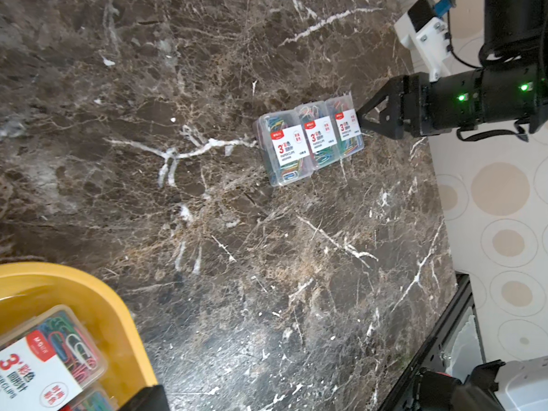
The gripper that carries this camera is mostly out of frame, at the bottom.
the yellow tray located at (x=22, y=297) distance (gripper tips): 20cm
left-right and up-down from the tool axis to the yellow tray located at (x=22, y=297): left: 18cm / down: 3cm
